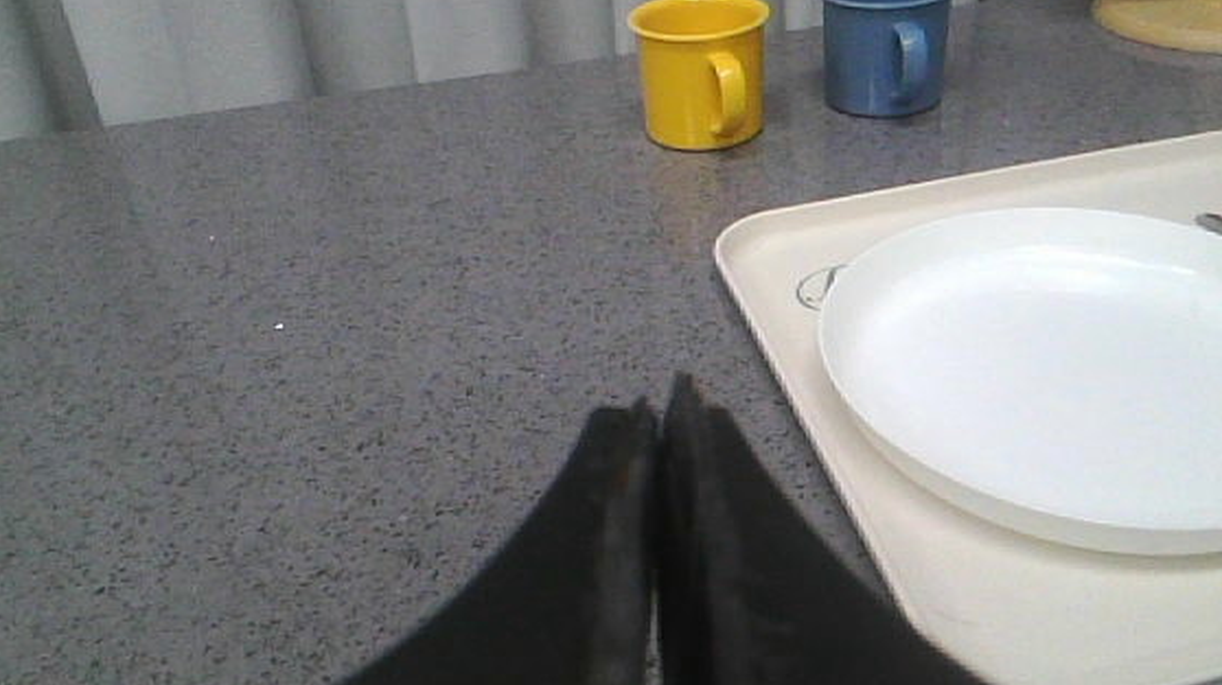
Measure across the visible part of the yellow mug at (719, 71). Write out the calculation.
Actual span ≈ 6.8 cm
Edges: (640, 71), (763, 71)
Span in the image = 763 − 640 = 123 px
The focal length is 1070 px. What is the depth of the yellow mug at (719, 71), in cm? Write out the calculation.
Distance from the camera = focal length × actual span ÷ span in the image = 1070 × 6.8 ÷ 123 = 59.2 cm
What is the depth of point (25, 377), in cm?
44.7
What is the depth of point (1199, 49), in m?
0.669
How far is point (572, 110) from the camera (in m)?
0.668
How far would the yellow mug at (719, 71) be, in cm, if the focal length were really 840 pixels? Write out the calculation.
Distance from the camera = focal length × actual span ÷ span in the image = 840 × 6.8 ÷ 123 = 46.4 cm
